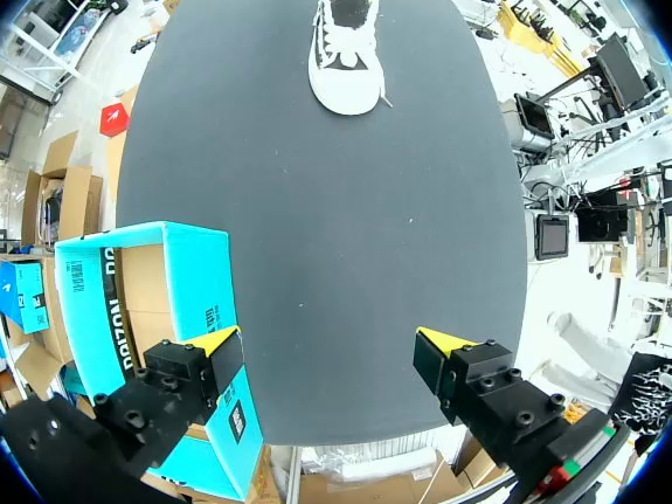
1. Say the depth of point (131,253).
0.292 metres
2. I'm trying to tell which is farther from the camera, point (429,108) or point (532,275).
point (532,275)
3. Is point (423,103) out past 0.1 metres from the camera?
yes
4. how far point (532,275) from point (175,82)
1.750 metres
